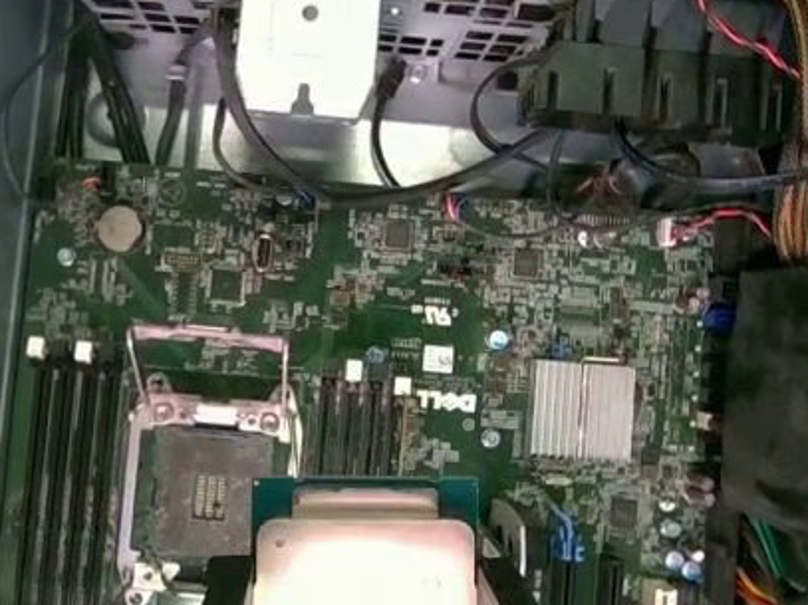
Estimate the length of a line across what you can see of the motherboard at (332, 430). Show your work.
Real size ≈ 30.5 cm
Endpoints: (12, 409), (702, 456)
Size in pixels = √((702 - 12)² + (456 - 409)²) = 692 px
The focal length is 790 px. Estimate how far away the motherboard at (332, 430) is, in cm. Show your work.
Depth = focal length · real size / size in pixels = 790 · 30.5 / 692 = 34.8 cm
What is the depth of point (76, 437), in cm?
34.3
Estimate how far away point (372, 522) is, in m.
0.151
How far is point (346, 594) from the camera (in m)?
0.149
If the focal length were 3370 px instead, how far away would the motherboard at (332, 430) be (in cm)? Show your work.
Depth = focal length · real size / size in pixels = 3370 · 30.5 / 692 = 148.5 cm
